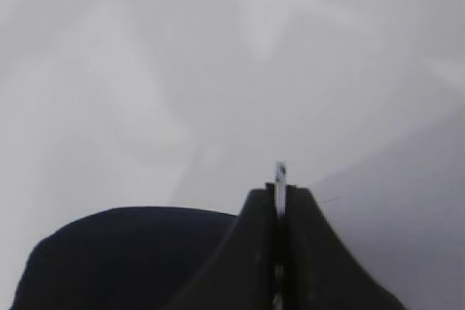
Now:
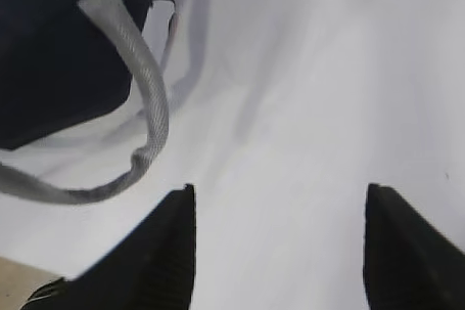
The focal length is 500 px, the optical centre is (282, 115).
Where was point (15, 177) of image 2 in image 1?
out of view
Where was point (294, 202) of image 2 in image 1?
out of view
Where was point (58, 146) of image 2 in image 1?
out of view
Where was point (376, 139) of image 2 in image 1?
out of view
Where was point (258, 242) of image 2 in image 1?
out of view
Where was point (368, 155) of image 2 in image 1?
out of view
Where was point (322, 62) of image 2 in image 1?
out of view
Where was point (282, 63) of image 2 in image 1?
out of view
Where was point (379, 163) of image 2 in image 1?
out of view
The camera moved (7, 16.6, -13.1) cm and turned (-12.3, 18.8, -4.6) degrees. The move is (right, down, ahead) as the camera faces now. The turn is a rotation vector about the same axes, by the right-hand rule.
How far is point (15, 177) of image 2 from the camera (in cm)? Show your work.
Match in image 1: out of view, so can't triangulate
Depth ≈ 29.3 cm
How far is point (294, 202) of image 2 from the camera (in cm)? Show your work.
Match in image 1: out of view, so can't triangulate
Depth ≈ 41.5 cm
